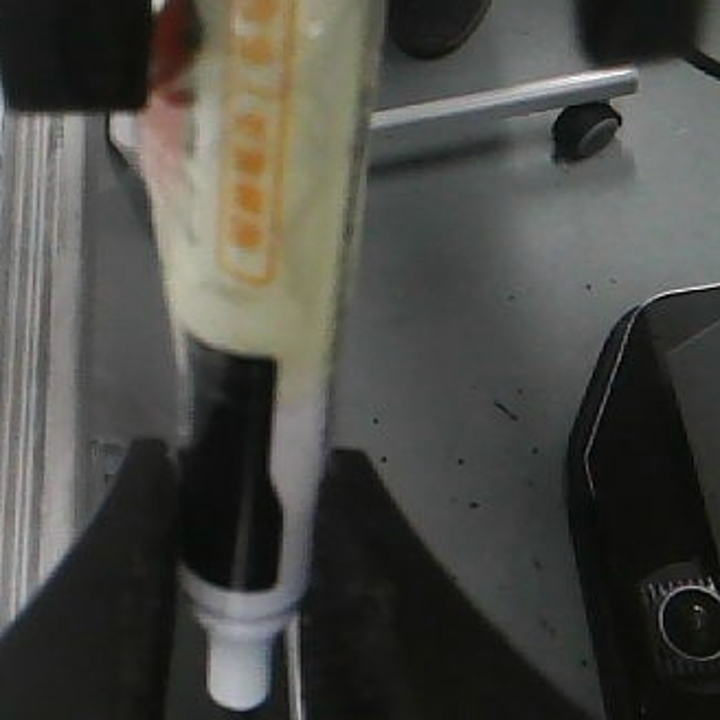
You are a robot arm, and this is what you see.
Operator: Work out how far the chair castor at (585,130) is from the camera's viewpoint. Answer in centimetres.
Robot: 107.0
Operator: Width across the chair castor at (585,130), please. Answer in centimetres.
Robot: 6.7
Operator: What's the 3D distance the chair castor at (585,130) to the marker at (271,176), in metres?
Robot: 1.043
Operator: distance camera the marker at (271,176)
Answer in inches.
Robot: 3.3
